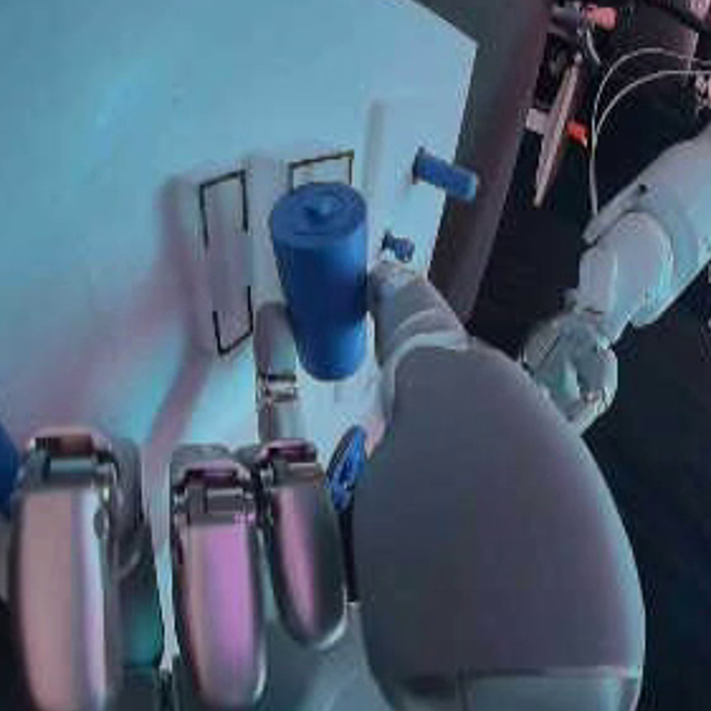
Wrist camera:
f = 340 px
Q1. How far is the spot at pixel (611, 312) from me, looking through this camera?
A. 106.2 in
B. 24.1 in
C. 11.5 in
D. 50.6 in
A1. C

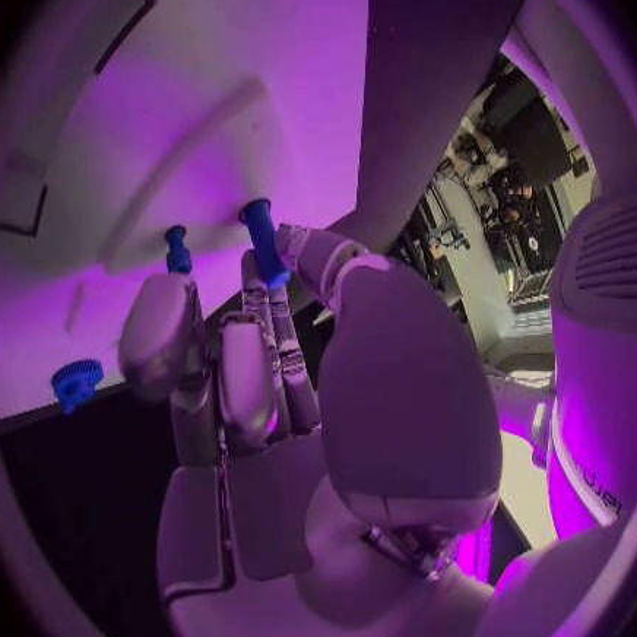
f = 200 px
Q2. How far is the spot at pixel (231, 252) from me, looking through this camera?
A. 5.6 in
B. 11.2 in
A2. A

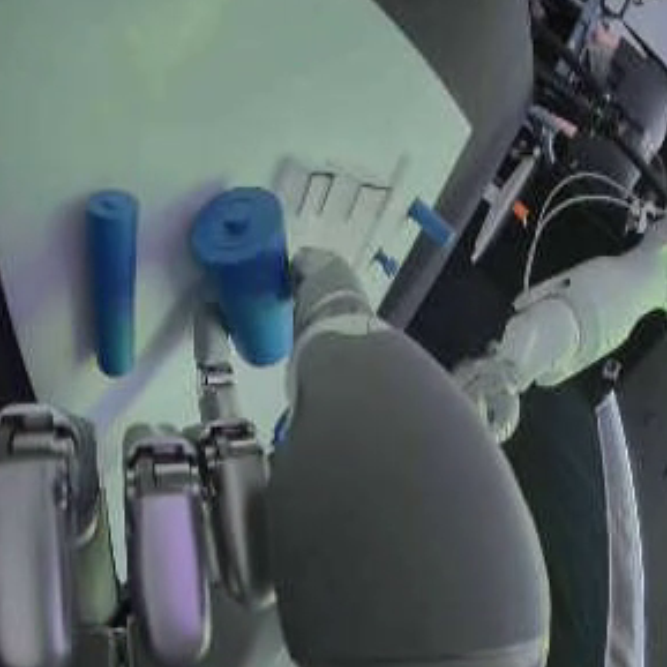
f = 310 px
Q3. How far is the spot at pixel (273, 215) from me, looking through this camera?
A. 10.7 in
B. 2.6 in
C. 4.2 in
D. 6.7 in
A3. C

